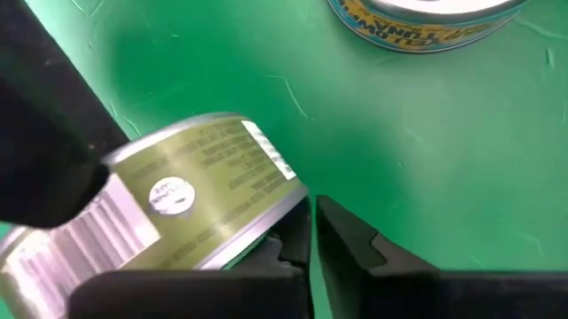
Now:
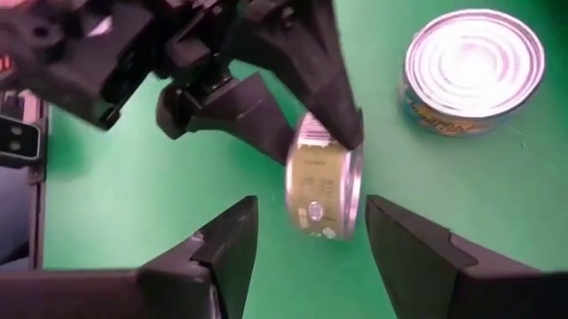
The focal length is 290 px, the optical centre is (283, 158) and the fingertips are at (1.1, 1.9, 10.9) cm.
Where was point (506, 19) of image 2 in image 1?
out of view
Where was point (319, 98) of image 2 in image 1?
out of view
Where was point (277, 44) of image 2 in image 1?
out of view
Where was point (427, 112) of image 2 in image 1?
[364, 9]
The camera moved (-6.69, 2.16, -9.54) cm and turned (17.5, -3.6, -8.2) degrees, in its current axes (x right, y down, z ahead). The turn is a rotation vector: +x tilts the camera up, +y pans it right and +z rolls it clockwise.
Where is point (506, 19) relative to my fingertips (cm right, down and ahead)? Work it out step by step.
Match in image 1: out of view, so can't triangulate
Estimated depth ≈ 19.2 cm
Right of the camera ≈ 15.0 cm
Down from the camera ≈ -9.4 cm
Offset = (right, down, depth) − fingertips = (15.0, -9.4, 19.2) − (1.1, 1.9, 10.9) = (13.9, -11.3, 8.3) cm
Between the fingers? no
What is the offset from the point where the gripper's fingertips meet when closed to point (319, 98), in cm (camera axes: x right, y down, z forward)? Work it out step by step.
Match in image 1: out of view, so can't triangulate
Estimated depth ≈ 12.8 cm
Right of the camera = (x − centre x) × depth ÷ focal length = (319 − 283) × 12.8 ÷ 290 = 1.6 cm
Down from the camera = (y − centre y) × depth ÷ focal length = (98 − 158) × 12.8 ÷ 290 = -2.6 cm
Offset = (right, down, depth) − fingertips = (1.6, -2.6, 12.8) − (1.1, 1.9, 10.9) = (0.5, -4.5, 1.9) cm
Between the fingers? no
